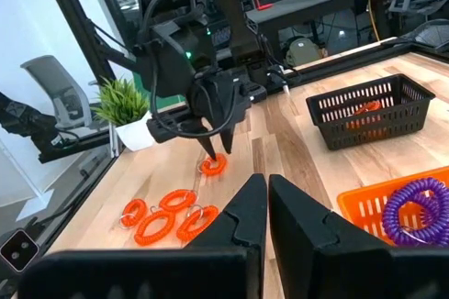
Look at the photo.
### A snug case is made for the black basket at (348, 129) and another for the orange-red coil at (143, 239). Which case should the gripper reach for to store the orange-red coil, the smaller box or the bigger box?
The smaller box.

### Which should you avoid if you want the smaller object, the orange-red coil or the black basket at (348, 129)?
The black basket.

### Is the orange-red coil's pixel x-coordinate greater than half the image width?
No.

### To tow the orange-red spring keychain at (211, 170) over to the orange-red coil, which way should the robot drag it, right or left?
Left.

